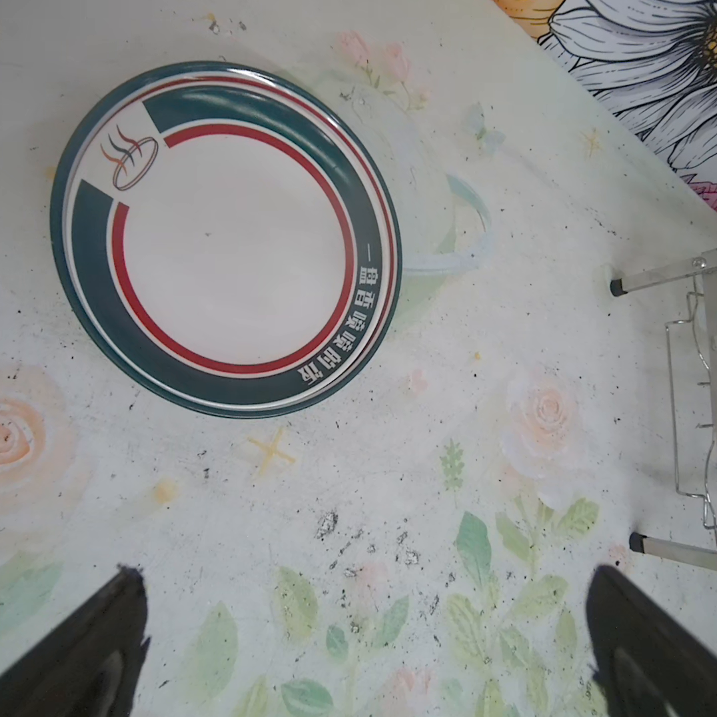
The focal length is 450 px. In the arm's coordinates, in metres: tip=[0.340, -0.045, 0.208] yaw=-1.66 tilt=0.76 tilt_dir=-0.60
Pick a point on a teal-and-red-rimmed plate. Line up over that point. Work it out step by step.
Teal-and-red-rimmed plate: at (228, 231)
Going straight down, the gripper lands at: (223, 489)
Offset right in the picture ≈ -0.007 m
Offset up in the picture ≈ 0.147 m
Picture right, in the arm's axes = (cos(yaw), sin(yaw)) = (cos(-1.66), sin(-1.66)) = (-0.089, -0.996)
Picture up, in the arm's axes = (-sin(yaw), cos(yaw)) = (0.996, -0.089)
Move = offset right × picture right + offset up × picture up = -0.007 × (-0.089, -0.996) + 0.147 × (0.996, -0.089) = (0.147, -0.006) m
Target = tip + move = (0.340, -0.045) + (0.147, -0.006) = (0.487, -0.051) m
Length of the move = √(0.147² + (-0.006)²) = 0.147 m
Lined up to begin with (within 0.02 m)? 0.147 ≥ 0.02, so no
